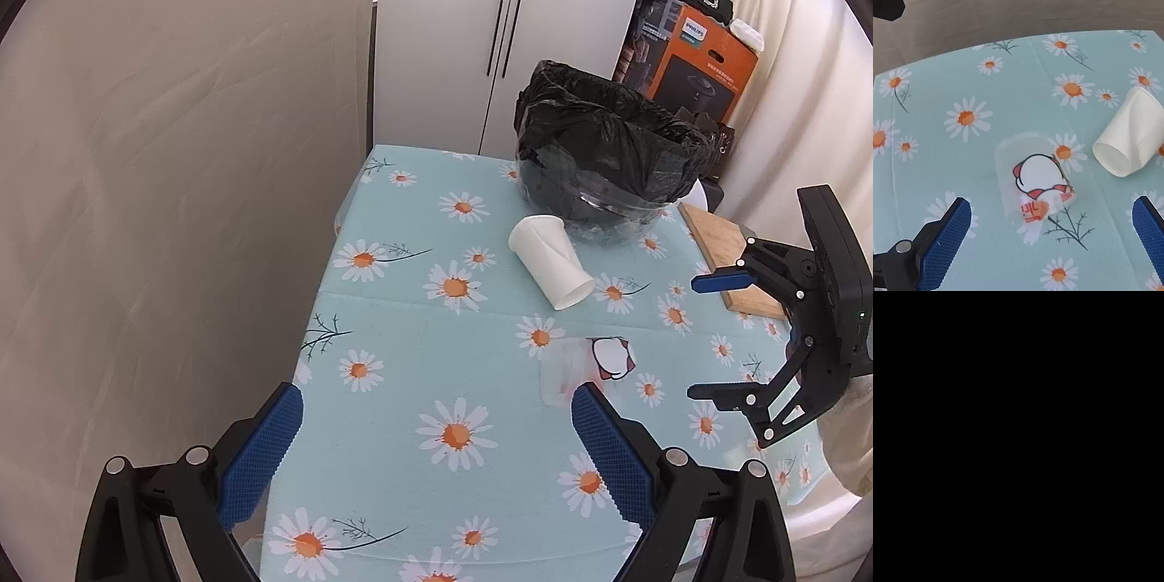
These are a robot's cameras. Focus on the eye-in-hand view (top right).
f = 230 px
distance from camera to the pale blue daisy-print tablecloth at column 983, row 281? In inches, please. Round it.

~8 inches

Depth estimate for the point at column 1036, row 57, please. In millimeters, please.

~349 millimeters

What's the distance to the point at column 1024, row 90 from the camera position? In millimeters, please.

~316 millimeters

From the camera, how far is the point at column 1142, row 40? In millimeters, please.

~389 millimeters

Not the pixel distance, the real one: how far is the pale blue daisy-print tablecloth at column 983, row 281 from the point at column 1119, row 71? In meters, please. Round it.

~0.36 meters

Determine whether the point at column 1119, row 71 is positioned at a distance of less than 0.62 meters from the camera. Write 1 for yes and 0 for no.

1

